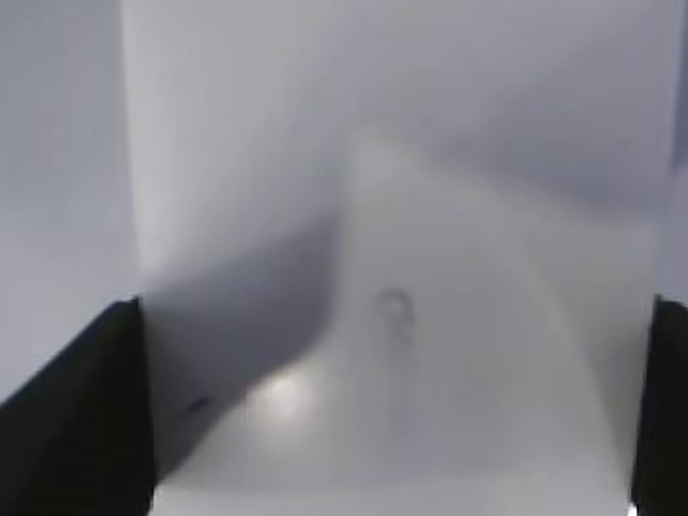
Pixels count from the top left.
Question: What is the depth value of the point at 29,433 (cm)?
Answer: approx. 9.0 cm

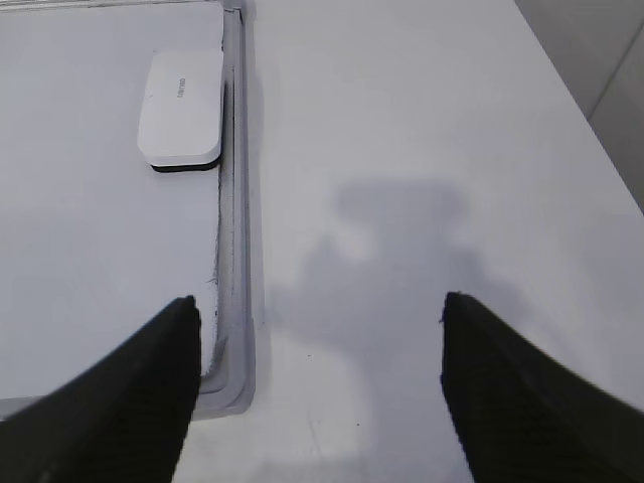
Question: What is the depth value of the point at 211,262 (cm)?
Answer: approx. 34.4 cm

